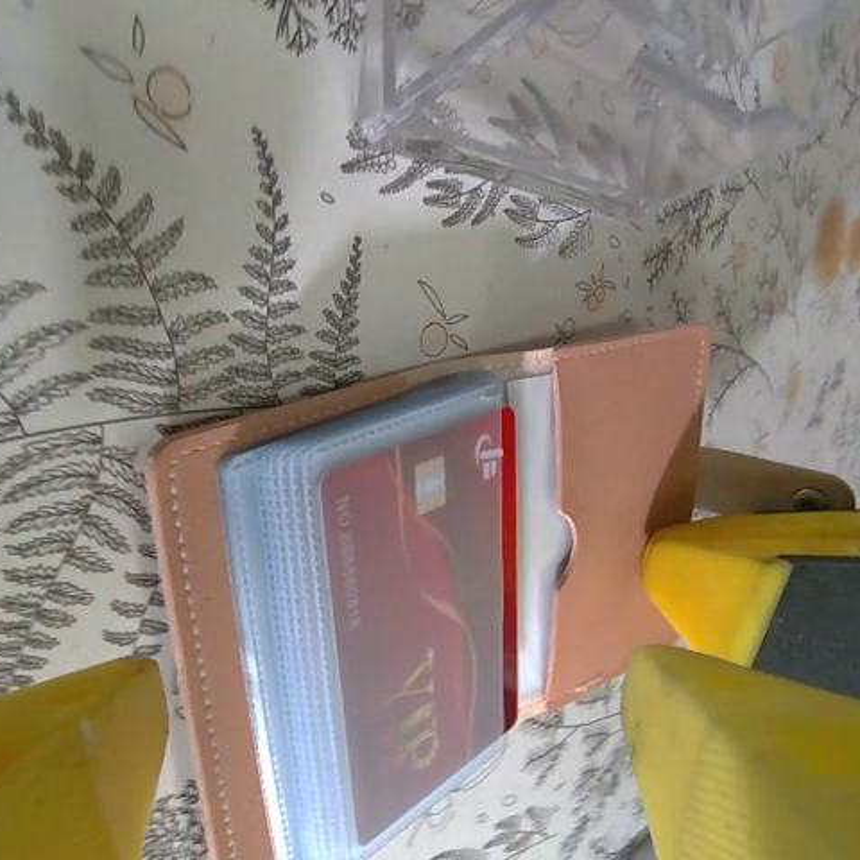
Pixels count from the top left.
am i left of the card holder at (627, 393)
Yes
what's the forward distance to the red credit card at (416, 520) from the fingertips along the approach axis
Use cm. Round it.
5 cm
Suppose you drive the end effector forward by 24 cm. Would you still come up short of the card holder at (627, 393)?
No
